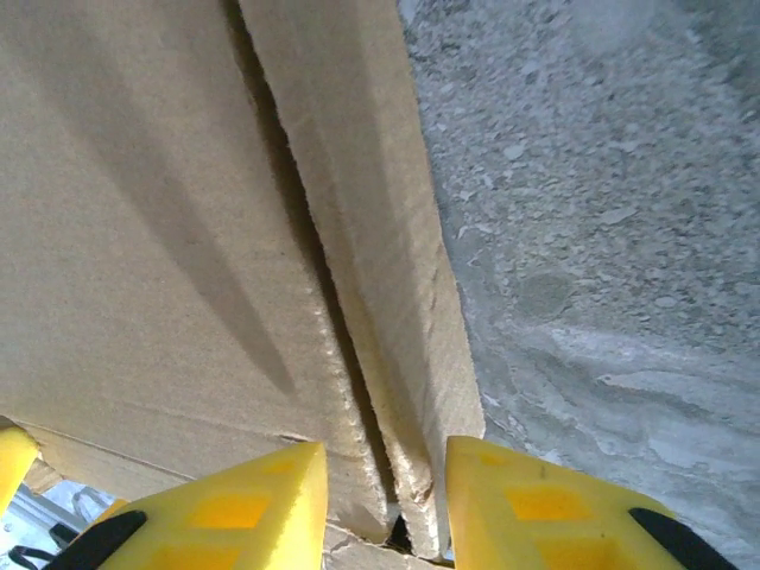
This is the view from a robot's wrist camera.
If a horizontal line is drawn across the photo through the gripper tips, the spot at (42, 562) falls below it.
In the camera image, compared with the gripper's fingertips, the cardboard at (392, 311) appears higher.
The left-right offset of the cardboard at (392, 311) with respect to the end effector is 0.1 centimeters to the right.
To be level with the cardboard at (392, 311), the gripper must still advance 0.9 centimeters.
